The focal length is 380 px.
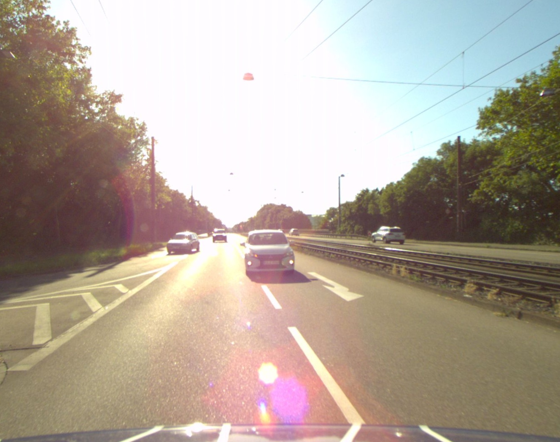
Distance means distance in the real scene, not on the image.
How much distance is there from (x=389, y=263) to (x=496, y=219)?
2723 centimetres

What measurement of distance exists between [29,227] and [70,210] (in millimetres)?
4412

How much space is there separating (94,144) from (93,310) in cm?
2645

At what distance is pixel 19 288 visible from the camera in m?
11.6

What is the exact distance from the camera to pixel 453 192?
4910 cm

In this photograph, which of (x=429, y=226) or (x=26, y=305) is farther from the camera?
(x=429, y=226)

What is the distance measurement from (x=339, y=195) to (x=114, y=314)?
7532 cm

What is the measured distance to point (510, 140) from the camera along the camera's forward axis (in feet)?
116

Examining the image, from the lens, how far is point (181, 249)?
2561cm

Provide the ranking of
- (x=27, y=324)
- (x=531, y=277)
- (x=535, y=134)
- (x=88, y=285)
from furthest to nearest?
(x=535, y=134), (x=531, y=277), (x=88, y=285), (x=27, y=324)

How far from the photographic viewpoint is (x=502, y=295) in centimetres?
915

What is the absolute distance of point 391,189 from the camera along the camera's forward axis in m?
58.8

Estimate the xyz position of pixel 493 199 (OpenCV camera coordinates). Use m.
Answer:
(19.79, -2.01, 40.04)

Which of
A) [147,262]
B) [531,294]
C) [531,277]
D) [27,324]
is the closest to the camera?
[27,324]

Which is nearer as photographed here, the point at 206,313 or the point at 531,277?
the point at 206,313

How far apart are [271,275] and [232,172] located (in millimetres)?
35807

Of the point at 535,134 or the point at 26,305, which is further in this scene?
the point at 535,134

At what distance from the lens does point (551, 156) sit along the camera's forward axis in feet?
108

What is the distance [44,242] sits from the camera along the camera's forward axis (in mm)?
28924

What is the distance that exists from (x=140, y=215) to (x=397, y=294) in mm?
46375

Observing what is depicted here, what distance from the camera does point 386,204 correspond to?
57736 mm

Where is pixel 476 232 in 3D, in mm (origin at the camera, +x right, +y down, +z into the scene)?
(19464, 1295, 42366)

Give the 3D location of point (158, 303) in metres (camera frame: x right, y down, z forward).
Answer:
(-2.84, 1.90, 8.46)
